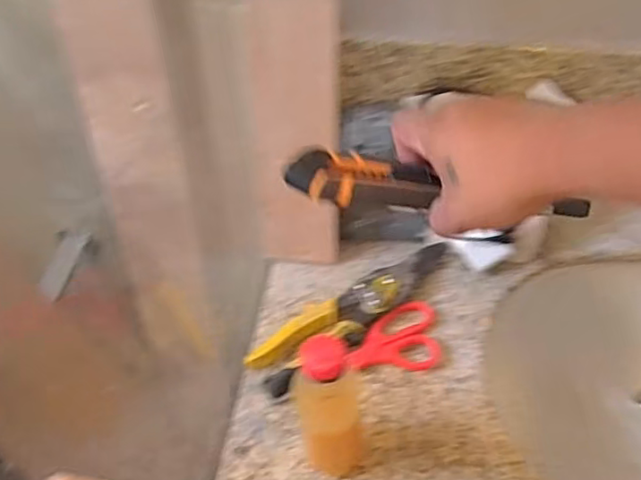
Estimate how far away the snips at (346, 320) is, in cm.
62.7
